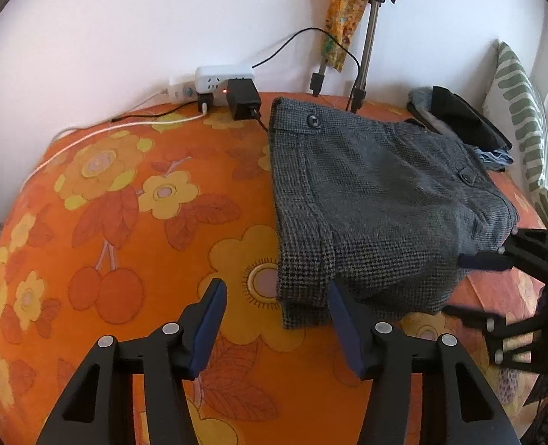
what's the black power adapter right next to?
the white power strip
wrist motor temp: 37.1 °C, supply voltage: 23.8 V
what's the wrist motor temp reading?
37.1 °C
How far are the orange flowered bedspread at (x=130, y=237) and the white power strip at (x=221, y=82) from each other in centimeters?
25.9
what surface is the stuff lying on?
It's lying on an orange cloth with a flower and cherry print.
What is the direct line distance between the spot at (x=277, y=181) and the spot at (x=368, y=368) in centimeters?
15.7
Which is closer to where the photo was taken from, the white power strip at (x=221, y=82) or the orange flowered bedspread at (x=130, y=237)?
orange flowered bedspread
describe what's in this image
A dark grey garment lies loosely folded on an orange floral cloth, with black gripper fingers in front, a black robotic hand at the right and power cables and adapters behind.
